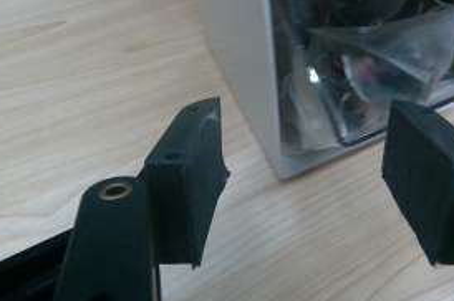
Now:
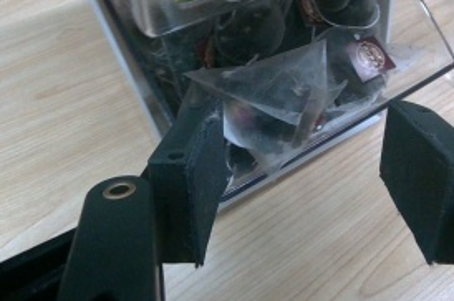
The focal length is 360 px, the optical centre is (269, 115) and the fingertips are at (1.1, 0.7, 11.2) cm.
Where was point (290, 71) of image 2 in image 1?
[416, 36]
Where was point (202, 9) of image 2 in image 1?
out of view
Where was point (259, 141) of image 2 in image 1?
[383, 97]
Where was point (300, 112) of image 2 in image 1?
[431, 71]
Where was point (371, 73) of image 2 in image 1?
out of view
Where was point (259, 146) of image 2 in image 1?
[382, 101]
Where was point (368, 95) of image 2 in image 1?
out of view
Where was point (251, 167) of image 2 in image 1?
[358, 125]
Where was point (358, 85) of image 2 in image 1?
out of view
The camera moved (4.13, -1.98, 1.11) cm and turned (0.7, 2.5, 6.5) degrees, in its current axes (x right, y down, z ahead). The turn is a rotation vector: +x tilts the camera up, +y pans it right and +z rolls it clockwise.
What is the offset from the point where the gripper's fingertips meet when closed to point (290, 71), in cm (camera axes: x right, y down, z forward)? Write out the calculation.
Same point in image 1: (416, 36)
Lens distortion: small
Without the rotation = (416, 36) rotated by (-0.7, -2.5, -6.5) degrees = (388, 27)
Shift in x = 388 − 290 = 98 px
Pixels from centre = 388 − 269 = 119 px
Depth = (focal length × move right − pixels from centre × move ahead) / shift = (360 × 4.13 − 119 × 1.11) / 98 = (1486.8 − 132.09) / 98 = 1354.71 / 98 = 13.8 cm
Right of the camera = (x − centre x) × depth / focal length = (290 − 269) × 13.8 / 360 = 0.8 cm
Down from the camera = (y − centre y) × depth / focal length = (71 − 115) × 13.8 / 360 = -1.7 cm
From the fingertips = (right, down, depth) − fingertips = (0.8, -1.7, 13.8) − (1.1, 0.7, 11.2) = (-0.3, -2.4, 2.6) cm
Would closing now pinch that exact spot? no
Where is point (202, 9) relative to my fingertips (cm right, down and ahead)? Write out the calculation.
Same point in image 1: out of view, so can't triangulate
Estimated depth ≈ 10.0 cm
Right of the camera = (x − centre x) × depth / focal length = (202 − 269) × 10.0 / 360 = -1.9 cm
Down from the camera = (y − centre y) × depth / focal length = (9 − 115) × 10.0 / 360 = -2.9 cm
From the fingertips = (right, down, depth) − fingertips = (-1.9, -2.9, 10.0) − (1.1, 0.7, 11.2) = (-3.0, -3.6, -1.2) cm
Would closing now pinch that exact spot? no
